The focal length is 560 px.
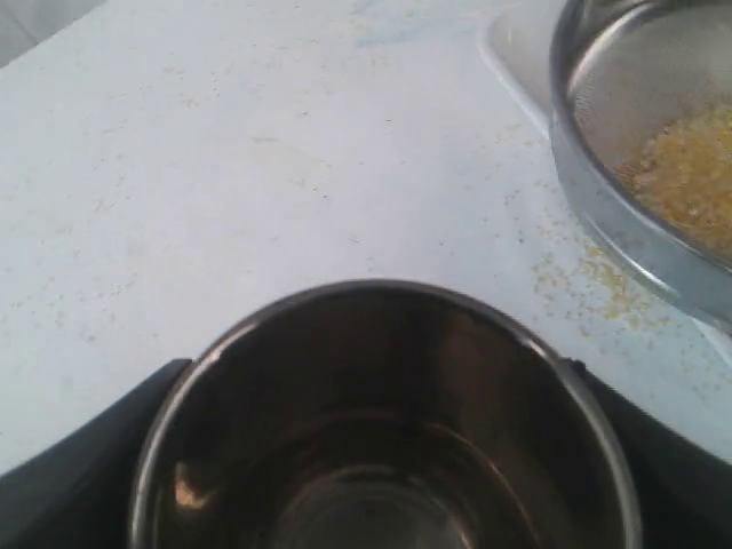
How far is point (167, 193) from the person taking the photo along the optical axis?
0.32 m

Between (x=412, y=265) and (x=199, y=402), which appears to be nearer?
(x=199, y=402)

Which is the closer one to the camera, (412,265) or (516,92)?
(412,265)

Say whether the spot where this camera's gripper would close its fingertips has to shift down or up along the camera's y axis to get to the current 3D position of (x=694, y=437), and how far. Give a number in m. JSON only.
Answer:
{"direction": "down", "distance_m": 0.038}

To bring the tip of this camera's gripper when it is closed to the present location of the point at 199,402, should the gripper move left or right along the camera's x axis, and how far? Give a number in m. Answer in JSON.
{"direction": "left", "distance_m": 0.029}

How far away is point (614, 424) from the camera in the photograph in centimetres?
8.5

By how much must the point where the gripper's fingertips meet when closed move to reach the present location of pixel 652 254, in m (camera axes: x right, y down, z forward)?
(0.104, -0.030, 0.089)

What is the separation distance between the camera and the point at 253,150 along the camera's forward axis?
0.33 meters

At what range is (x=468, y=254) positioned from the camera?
265mm

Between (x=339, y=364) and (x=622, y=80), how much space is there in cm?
24.4

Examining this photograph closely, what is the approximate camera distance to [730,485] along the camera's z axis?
0.233 ft

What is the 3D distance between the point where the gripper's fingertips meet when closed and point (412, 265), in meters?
0.15

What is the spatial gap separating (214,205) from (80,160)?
106 millimetres

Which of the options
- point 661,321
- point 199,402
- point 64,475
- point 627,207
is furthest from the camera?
point 661,321

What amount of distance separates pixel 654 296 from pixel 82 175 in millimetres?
319

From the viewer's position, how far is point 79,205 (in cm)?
33.4

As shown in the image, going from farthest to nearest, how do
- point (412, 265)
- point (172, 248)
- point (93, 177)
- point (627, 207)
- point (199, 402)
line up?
point (93, 177) → point (172, 248) → point (412, 265) → point (627, 207) → point (199, 402)

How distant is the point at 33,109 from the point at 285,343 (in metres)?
0.37

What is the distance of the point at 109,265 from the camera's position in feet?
1.00

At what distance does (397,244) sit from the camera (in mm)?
276

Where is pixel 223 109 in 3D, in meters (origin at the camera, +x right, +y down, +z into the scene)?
(-0.087, -0.087, 0.349)

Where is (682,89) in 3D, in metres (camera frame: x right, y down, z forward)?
(0.155, -0.078, 0.279)

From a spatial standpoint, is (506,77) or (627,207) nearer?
(627,207)

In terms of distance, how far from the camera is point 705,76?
0.28 m

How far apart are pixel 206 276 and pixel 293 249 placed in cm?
4.7

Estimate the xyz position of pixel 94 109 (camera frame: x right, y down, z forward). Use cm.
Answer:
(-17.9, -9.3, 37.6)

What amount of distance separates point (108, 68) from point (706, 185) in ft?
1.22
